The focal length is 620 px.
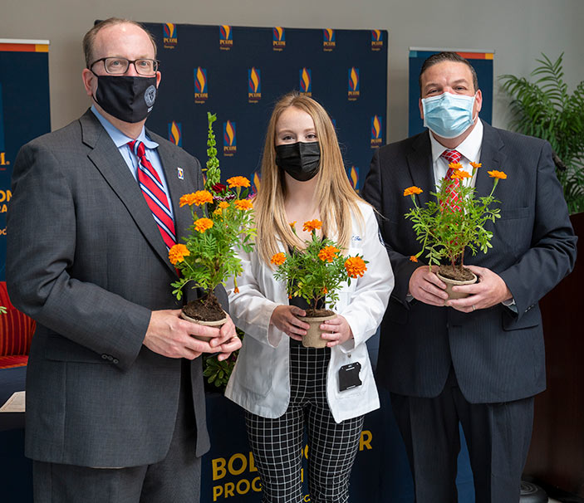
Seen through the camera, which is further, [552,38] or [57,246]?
[552,38]

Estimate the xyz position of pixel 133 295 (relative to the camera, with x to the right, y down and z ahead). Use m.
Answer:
(-0.44, 0.12, 1.71)

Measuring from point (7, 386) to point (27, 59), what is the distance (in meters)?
3.19

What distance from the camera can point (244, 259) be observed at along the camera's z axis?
2205mm

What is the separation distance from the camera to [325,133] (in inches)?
86.7

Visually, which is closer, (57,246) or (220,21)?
(57,246)

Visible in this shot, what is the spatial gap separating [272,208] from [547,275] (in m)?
1.00

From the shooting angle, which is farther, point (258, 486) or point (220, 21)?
point (220, 21)

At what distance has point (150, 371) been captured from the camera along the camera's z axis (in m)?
1.74

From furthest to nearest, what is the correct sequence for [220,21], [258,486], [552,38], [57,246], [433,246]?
[552,38] > [220,21] > [258,486] > [433,246] > [57,246]

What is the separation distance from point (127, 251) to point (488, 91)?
5392mm

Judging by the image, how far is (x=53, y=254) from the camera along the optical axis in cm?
157

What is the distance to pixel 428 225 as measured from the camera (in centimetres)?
211

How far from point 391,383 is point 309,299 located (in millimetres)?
582

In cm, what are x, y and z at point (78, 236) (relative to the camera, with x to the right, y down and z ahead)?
(-56, -4, 164)

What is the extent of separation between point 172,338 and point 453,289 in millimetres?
927

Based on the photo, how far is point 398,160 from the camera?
2414mm

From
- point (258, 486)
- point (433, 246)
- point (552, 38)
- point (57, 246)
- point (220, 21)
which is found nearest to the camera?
point (57, 246)

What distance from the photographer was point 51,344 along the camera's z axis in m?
1.66

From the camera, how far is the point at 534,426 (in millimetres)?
3701

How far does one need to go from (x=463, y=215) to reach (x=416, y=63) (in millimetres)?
4404

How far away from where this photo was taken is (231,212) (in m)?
1.68

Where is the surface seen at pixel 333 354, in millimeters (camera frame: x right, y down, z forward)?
(140, 345, 2094)
